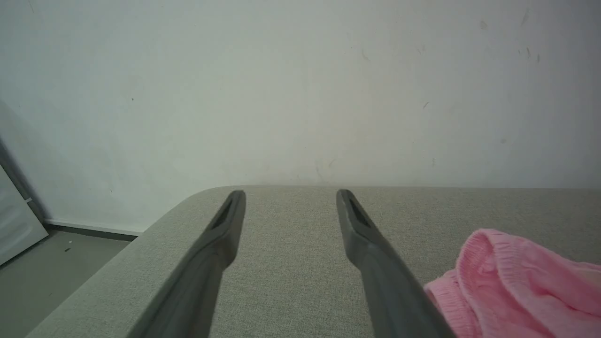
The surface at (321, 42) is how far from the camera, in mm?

435 mm

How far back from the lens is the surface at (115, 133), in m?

0.67 m

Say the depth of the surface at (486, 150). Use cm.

45 cm

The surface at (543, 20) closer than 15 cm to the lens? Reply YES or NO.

NO

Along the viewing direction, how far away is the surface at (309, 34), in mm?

434 mm

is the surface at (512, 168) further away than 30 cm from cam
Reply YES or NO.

YES

